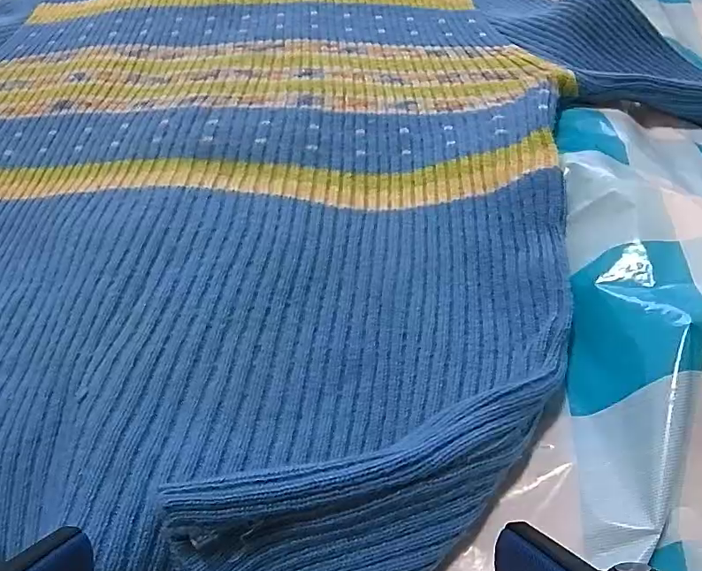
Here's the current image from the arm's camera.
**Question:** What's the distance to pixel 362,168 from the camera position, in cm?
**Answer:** 28.3 cm.

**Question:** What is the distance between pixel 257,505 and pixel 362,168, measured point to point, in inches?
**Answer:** 6.5 in.

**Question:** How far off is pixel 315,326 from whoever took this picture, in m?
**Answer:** 0.224 m.

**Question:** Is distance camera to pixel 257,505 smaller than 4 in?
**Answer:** Nope.

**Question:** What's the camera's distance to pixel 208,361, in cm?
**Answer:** 21.0 cm.

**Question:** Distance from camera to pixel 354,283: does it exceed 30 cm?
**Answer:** Nope.

